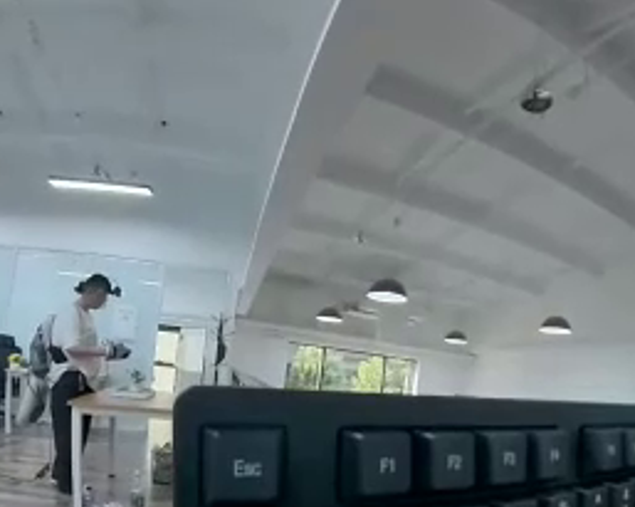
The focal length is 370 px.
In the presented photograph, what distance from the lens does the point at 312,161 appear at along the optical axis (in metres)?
1.999

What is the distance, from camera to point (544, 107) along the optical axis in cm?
209.4

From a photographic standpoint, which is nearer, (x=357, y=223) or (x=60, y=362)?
(x=60, y=362)

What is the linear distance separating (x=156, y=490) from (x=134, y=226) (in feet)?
12.544

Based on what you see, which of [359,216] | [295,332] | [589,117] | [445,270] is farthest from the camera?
[295,332]

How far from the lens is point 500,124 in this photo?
360.2 centimetres

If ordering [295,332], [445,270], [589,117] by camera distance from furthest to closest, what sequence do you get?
[295,332] → [445,270] → [589,117]

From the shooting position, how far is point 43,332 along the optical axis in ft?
7.844

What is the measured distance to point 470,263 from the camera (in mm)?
6213

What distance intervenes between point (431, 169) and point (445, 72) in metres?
1.483

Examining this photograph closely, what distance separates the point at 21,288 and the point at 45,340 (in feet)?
9.900

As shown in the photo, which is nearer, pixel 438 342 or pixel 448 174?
pixel 448 174

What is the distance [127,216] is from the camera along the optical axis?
5.209 m

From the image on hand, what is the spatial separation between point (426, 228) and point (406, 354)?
11.255 feet

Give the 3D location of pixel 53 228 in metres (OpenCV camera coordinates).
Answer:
(-3.651, -0.557, 4.894)

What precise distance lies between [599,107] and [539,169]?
0.980 metres

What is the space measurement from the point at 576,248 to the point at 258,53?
5.085 meters

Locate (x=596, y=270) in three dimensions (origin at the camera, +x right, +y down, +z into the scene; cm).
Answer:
(466.8, -1.1, 545.7)

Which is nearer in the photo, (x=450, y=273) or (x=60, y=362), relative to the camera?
(x=60, y=362)

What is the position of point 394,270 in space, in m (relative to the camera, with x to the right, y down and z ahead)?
(1.436, 0.293, 7.059)

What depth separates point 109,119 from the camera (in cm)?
424.1

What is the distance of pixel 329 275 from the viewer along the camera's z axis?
25.013 feet

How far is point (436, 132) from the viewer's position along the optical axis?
3.913 metres
